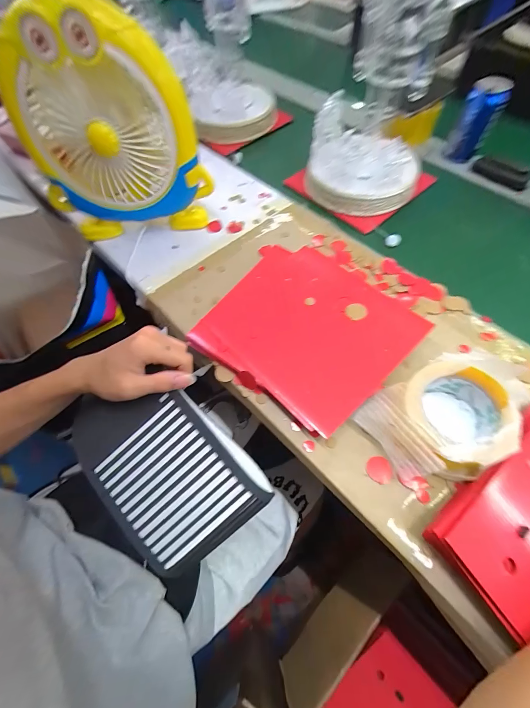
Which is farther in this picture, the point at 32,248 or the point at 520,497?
the point at 32,248

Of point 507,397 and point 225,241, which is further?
point 225,241

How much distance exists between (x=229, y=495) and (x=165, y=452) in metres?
0.075

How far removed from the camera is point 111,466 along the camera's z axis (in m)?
0.280

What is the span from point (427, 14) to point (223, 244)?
1.344 feet

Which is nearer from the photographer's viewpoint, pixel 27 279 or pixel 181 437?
pixel 181 437

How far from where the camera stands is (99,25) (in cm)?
37.5

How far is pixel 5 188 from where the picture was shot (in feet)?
2.437

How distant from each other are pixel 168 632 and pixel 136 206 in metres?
0.626

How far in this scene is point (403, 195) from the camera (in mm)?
549

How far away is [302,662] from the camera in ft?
1.651

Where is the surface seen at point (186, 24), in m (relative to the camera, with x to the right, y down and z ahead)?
(-0.228, -0.937, 0.877)

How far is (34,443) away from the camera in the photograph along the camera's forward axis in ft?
2.119

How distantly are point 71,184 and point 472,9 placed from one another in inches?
46.54

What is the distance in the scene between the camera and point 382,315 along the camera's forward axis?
0.406 meters

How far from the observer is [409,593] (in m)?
0.519

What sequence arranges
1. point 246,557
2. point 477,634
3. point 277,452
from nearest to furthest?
point 477,634 → point 246,557 → point 277,452

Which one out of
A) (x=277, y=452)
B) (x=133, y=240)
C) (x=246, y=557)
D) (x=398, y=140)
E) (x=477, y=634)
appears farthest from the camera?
(x=277, y=452)

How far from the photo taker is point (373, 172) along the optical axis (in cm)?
54.2

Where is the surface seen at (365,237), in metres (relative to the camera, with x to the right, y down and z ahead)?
(0.184, -0.208, 0.539)

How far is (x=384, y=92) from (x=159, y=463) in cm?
64.0

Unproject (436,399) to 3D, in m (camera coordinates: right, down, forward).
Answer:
(0.215, 0.060, 0.357)
